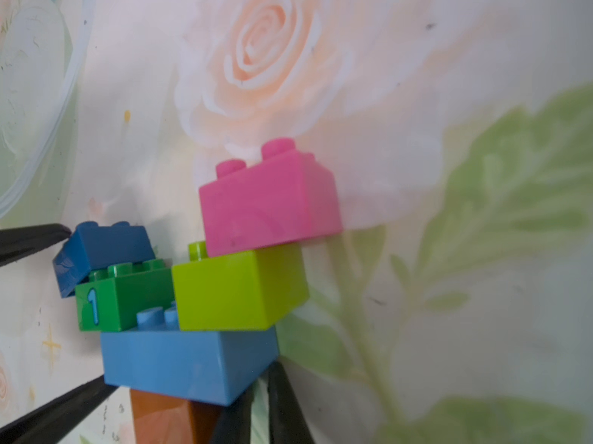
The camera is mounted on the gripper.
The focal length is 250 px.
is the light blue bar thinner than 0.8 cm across No.
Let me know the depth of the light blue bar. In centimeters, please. Roughly 7.8 cm.
